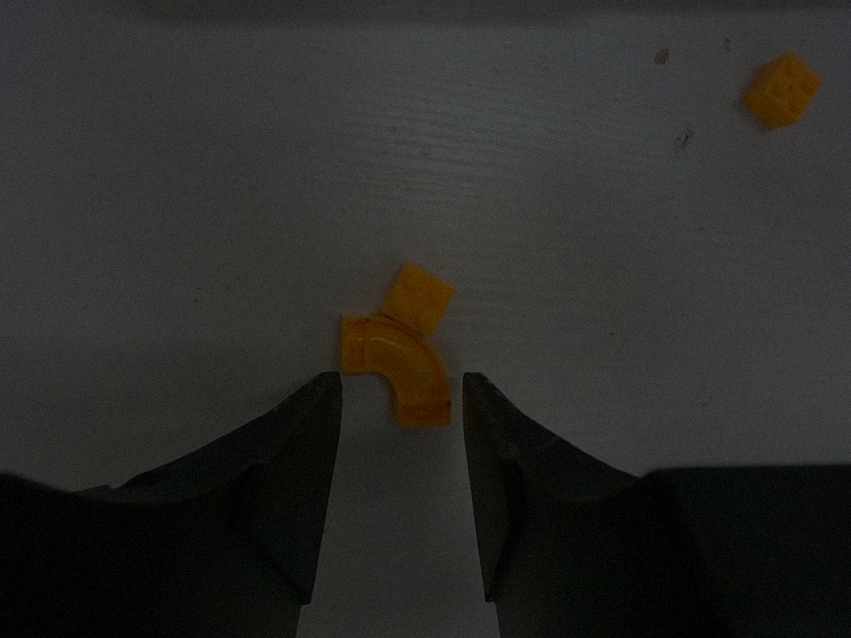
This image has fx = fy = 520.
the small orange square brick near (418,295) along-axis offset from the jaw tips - 2.0 centimeters
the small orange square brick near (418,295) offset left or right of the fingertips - 0.3 centimeters right
